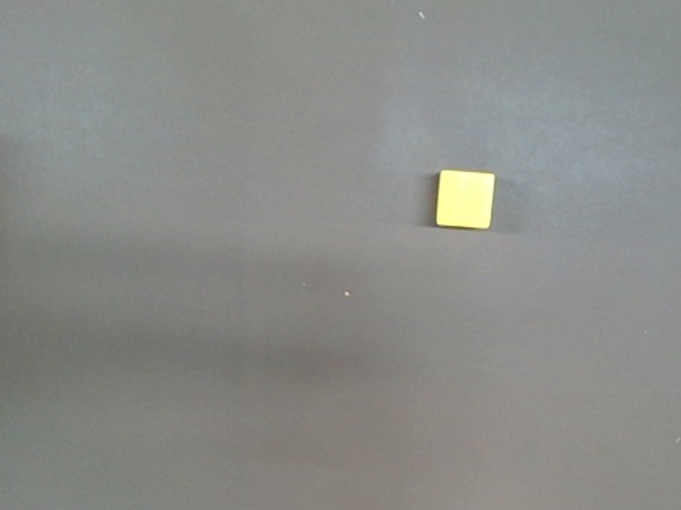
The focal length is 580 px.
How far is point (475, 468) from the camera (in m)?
0.640
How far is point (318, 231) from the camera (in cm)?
58.6
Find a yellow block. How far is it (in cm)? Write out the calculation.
Location: (464, 193)
Edge pixels: (437, 197), (491, 201)
Span in pixels = √((491 − 437)² + (201 − 197)²) = 54 px
Actual span ≈ 5.0 cm
Distance from the camera = focal length × actual span ÷ span in pixels = 580 × 5.0 ÷ 54 = 53.7 cm
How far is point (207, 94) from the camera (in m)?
0.558
